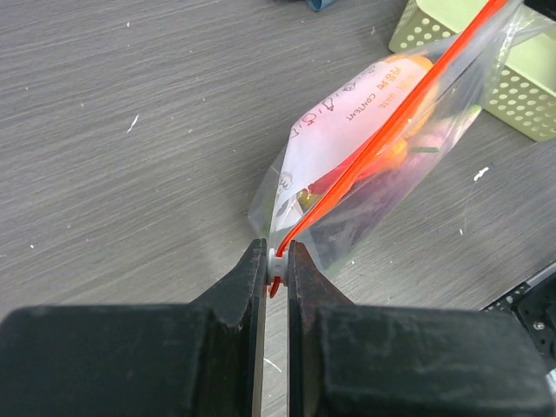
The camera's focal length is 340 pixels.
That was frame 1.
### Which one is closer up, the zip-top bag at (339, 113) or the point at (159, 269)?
zip-top bag at (339, 113)

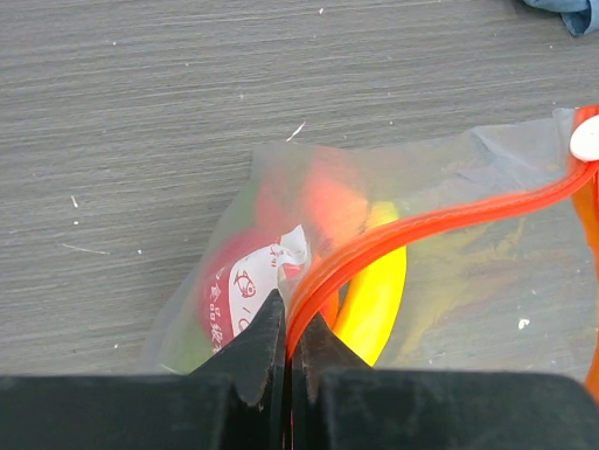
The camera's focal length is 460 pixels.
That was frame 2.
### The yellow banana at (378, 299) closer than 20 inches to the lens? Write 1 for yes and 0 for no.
1

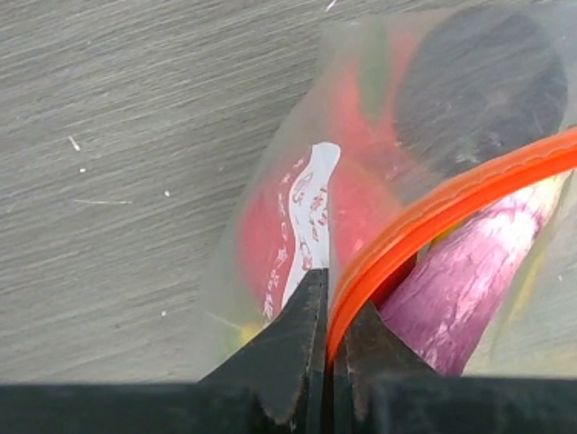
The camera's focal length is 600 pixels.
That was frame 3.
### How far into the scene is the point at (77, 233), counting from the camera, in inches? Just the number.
15.1

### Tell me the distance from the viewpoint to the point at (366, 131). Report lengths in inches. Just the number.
13.9

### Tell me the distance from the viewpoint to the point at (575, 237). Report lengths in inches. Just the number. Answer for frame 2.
15.1

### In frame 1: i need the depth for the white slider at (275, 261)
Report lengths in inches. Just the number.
5.4

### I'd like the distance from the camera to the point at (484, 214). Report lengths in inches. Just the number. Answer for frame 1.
17.8

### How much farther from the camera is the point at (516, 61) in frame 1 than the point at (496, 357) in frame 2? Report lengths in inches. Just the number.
6.4

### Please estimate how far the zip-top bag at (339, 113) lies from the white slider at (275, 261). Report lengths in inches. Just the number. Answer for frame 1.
5.1

